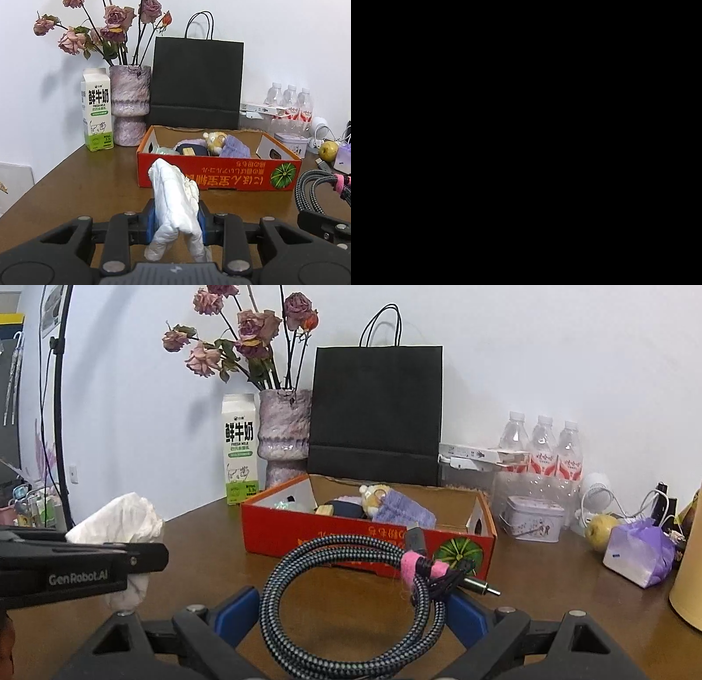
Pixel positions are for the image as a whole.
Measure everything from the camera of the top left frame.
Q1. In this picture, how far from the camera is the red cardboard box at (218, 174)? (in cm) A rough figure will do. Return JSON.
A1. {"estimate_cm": 38}

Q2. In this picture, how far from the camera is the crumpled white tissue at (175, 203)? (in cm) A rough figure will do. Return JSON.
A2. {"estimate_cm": 11}

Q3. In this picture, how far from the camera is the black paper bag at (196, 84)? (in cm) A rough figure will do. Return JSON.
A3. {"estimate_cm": 58}

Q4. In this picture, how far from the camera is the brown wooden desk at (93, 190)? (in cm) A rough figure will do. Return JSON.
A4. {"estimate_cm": 37}

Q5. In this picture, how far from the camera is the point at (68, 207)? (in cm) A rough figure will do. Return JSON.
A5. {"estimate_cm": 31}

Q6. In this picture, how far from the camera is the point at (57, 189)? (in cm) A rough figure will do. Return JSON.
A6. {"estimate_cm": 37}

